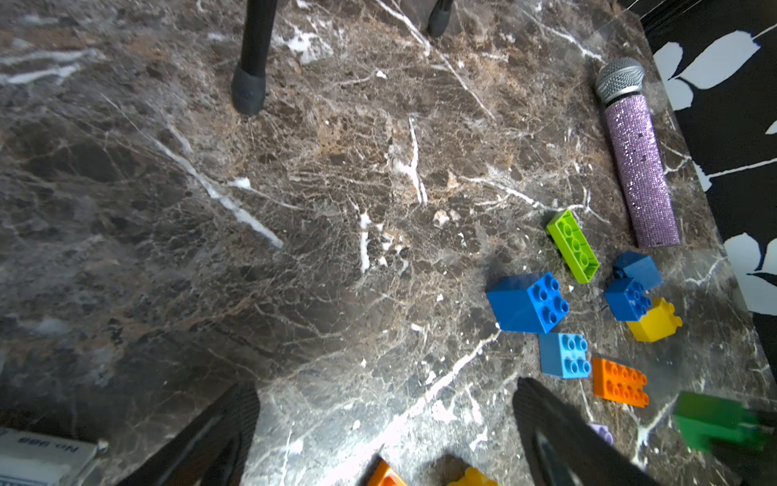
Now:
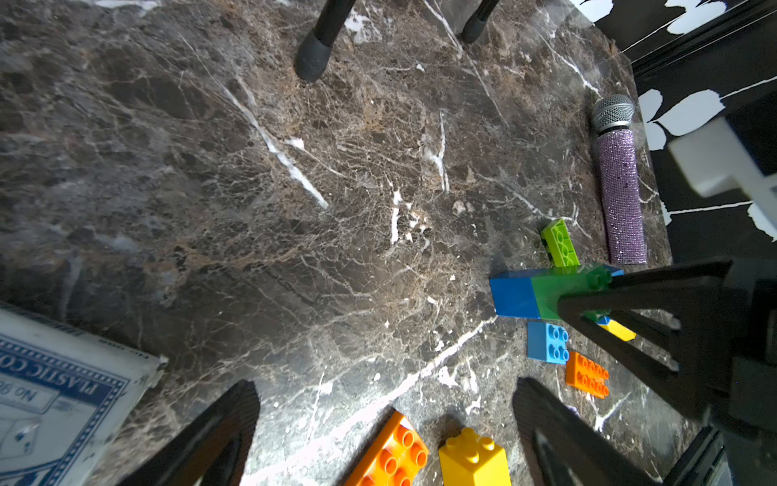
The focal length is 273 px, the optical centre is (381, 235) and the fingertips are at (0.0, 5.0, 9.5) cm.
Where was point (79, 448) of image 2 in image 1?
out of view
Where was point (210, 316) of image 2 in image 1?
[153, 389]
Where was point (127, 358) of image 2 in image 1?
[45, 458]
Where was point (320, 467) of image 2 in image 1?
out of view
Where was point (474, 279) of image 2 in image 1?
[466, 295]
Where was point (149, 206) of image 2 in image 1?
[77, 281]
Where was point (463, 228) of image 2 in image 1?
[448, 239]
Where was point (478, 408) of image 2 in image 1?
[485, 441]
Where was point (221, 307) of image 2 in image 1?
[165, 376]
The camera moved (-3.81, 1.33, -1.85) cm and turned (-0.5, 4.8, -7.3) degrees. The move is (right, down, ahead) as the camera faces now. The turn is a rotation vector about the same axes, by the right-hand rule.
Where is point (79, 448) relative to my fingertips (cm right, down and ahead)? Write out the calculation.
Match in image 1: out of view, so can't triangulate
Depth ≈ 9.4 cm
Right of the camera ≈ -10.4 cm
Down from the camera ≈ 6.9 cm
Offset = (right, down, depth) - fingertips = (-10.4, 6.9, 9.4) - (0.0, 5.0, 9.5) = (-10.4, 1.9, -0.1) cm
Would closing now pinch that exact spot? no
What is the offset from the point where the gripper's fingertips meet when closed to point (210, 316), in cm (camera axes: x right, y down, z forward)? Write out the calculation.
Match in image 1: (153, 389)
Lens distortion: small
Corrected for the turn = (153, 389) rotated by (0.5, -4.8, 7.3) degrees = (93, 364)
Shift in x = 93 - 210 = -117 px
Pixels from centre = 93 - 381 = -288 px
Depth = (focal length * move right - pixels from centre * move ahead) / shift = (273 * (-3.81) - (-288) * (-1.85)) / (-117) = (-1040.13 - 532.8) / (-117) = -1572.93 / (-117) = 13.4 cm
Right of the camera ≈ -8.4 cm
Down from the camera ≈ 3.7 cm
Offset = (right, down, depth) - fingertips = (-8.4, 3.7, 13.4) - (0.0, 5.0, 9.5) = (-8.4, -1.3, 3.9) cm
Would closing now pinch that exact spot? no
